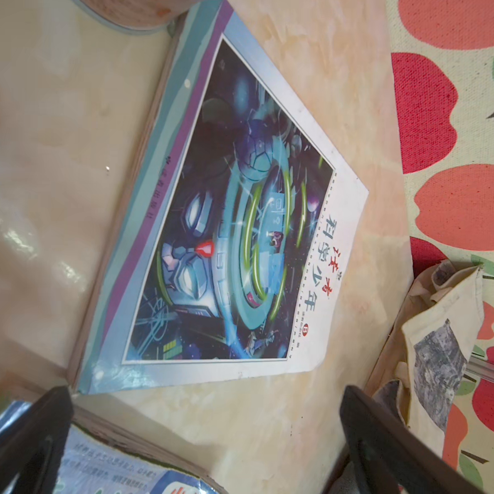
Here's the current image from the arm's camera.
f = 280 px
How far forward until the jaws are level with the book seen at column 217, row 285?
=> around 82 mm
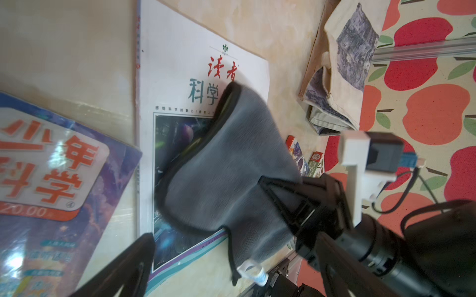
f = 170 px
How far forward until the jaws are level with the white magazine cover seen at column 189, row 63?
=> around 125 mm
